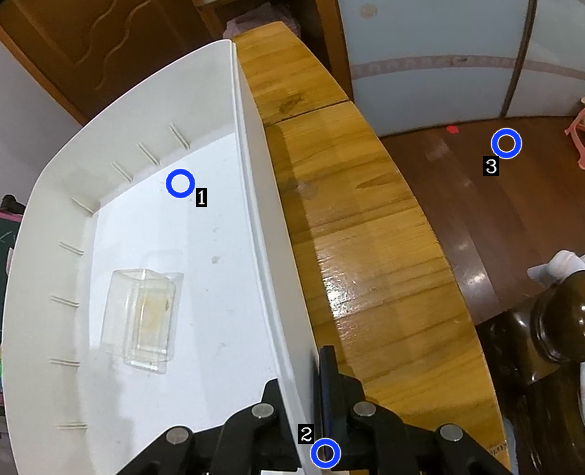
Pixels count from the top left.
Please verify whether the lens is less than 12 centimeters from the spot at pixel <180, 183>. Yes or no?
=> no
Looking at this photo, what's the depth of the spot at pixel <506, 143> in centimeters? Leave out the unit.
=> 90.5
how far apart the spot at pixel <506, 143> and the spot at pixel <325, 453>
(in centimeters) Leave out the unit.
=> 134.0
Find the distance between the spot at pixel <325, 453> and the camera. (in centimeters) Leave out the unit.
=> 5.8
